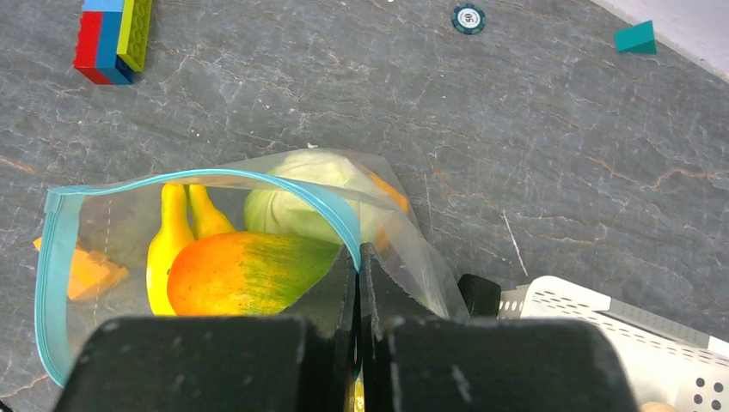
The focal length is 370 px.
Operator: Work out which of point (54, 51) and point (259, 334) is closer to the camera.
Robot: Point (259, 334)
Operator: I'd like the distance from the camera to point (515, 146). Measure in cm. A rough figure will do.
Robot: 40 centimetres
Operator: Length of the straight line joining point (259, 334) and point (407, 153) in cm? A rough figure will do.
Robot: 37 centimetres
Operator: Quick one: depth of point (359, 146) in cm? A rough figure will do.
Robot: 39 centimetres
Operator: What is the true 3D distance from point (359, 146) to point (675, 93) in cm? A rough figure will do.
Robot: 37 centimetres
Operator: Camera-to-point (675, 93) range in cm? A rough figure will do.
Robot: 42 centimetres
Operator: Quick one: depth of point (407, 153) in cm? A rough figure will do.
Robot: 39 centimetres
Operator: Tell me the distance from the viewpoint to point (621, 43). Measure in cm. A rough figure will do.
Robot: 43 centimetres
